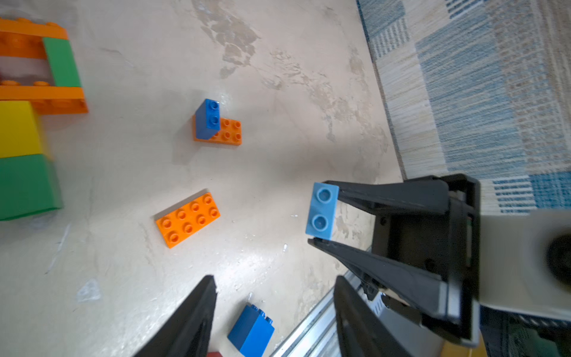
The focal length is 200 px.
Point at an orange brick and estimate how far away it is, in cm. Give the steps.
Position in the image: (187, 220)
Opposite edges: (181, 206), (195, 232)
Size in the image = sqrt((195 - 181)**2 + (232 - 206)**2) = 30 px
Real size ~ 3.2 cm
Distance from the camera = focal length * real size / size in the image = 200 * 3.2 / 30 = 21.3 cm
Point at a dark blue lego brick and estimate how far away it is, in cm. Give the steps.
Position in the image: (250, 333)
Opposite edges: (235, 323), (268, 342)
Size in the image = sqrt((268 - 235)**2 + (342 - 323)**2) = 38 px
Real size ~ 4.3 cm
Distance from the camera = focal length * real size / size in the image = 200 * 4.3 / 38 = 22.6 cm
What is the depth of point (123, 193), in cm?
19.9
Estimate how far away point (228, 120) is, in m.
0.271
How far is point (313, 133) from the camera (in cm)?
38.8
